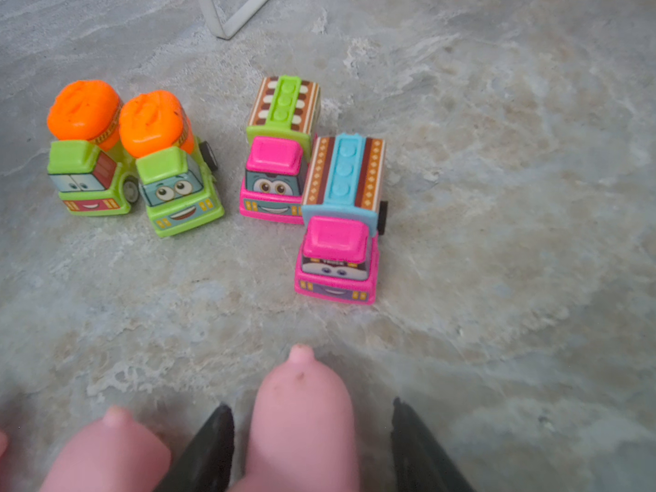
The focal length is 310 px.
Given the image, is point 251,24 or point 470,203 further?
point 251,24

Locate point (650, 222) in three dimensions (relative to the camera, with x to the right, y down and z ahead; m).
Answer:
(0.122, -0.008, 0.125)

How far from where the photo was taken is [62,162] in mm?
121

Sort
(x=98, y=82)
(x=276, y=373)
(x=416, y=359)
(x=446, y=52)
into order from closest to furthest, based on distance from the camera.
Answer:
(x=276, y=373) < (x=416, y=359) < (x=98, y=82) < (x=446, y=52)

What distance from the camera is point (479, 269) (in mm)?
120

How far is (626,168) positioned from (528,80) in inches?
2.32

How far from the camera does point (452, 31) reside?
0.183 metres

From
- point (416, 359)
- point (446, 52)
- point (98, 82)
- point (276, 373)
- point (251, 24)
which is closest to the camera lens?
point (276, 373)

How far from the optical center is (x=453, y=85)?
0.538 ft

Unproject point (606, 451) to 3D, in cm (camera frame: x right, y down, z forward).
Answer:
(8.1, 5.6, 9.5)

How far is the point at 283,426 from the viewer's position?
7.9cm

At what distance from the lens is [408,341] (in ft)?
0.363

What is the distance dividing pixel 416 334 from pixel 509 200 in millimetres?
68

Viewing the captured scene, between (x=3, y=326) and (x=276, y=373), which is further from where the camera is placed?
(x=3, y=326)

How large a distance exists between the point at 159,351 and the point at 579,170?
18.4 cm

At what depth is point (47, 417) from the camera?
10.7 centimetres

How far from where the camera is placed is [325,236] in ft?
0.321

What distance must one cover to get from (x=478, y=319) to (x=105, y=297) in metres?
0.147

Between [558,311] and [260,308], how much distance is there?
0.107m

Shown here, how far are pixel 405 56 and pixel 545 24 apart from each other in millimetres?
79

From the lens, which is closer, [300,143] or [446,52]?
[300,143]

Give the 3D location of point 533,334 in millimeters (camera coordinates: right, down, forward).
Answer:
(70, 28, 110)

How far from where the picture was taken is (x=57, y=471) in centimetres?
7.9
